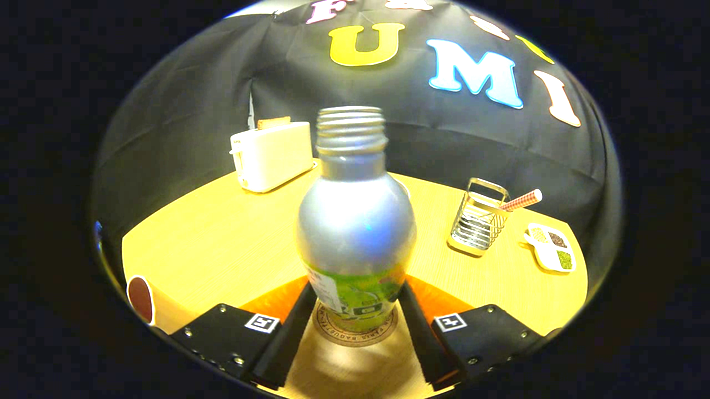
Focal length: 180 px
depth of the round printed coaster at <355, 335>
~126 mm.
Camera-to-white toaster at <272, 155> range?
~392 mm.
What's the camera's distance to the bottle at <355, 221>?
~66 mm.
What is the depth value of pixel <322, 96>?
~591 mm.
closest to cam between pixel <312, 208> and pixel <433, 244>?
Pixel <312, 208>.
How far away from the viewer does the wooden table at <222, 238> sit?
~256 mm.
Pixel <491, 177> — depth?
~443 mm.
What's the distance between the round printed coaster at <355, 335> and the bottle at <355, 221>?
~143 mm.
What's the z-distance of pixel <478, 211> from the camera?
~227 mm.
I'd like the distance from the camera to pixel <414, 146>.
~538 mm.
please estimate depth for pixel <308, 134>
~491 mm.
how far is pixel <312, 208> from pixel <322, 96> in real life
~740 mm.
